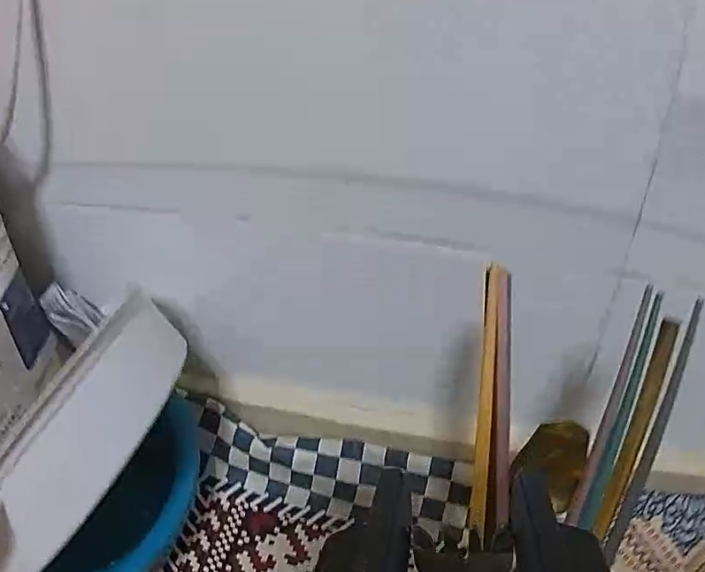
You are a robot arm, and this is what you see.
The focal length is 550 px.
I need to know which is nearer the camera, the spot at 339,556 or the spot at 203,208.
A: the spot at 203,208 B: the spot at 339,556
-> B
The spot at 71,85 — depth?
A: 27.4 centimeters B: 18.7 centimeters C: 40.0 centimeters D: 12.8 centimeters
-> A
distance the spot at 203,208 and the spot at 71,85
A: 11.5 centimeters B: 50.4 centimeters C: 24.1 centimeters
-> A
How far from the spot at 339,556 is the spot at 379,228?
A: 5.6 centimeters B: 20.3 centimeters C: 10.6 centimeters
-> B
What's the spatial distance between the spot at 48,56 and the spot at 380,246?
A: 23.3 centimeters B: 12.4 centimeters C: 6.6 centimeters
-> A
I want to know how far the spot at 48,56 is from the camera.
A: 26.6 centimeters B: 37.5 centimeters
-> A
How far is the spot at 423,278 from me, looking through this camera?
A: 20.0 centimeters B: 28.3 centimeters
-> B
